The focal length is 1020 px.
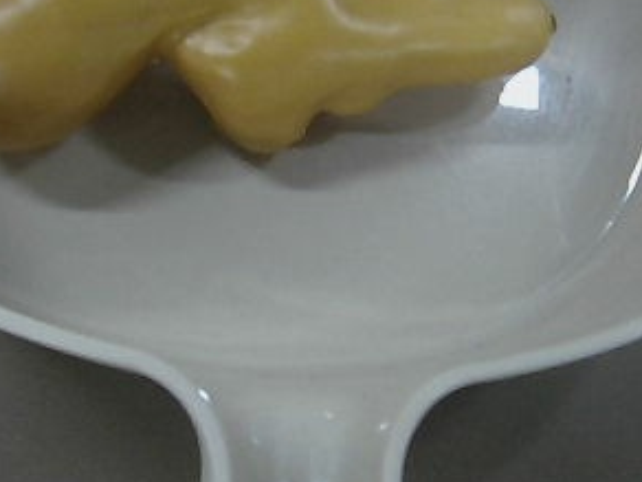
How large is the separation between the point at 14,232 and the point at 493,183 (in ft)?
0.360

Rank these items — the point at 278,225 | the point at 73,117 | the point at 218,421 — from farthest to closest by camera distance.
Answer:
the point at 278,225 > the point at 73,117 > the point at 218,421

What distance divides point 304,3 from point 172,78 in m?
0.044

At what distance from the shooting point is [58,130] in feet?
0.680

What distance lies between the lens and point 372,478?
0.533 ft

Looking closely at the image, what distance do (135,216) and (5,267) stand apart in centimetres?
3.0

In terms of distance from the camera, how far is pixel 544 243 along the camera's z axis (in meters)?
0.239

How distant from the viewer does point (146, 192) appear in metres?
0.228

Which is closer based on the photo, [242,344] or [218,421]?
[218,421]

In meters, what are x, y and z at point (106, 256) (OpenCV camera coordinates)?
(-0.047, 0.003, 0.223)

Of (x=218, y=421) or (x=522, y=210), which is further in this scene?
(x=522, y=210)

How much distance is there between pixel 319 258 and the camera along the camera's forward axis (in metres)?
0.230

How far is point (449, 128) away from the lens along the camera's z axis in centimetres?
24.3

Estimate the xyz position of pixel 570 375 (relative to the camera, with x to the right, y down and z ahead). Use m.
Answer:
(0.057, 0.031, 0.235)

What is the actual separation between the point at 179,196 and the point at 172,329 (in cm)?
3.0

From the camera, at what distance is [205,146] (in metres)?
0.233

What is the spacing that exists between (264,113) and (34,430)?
0.082 meters

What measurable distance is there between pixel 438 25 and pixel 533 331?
66 millimetres

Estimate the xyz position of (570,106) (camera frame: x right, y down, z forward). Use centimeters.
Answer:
(6.0, -3.2, 25.0)

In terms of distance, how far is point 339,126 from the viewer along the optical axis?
0.784ft

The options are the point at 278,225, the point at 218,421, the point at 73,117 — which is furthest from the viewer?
the point at 278,225

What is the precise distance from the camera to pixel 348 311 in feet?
0.743

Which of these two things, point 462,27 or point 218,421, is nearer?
point 218,421
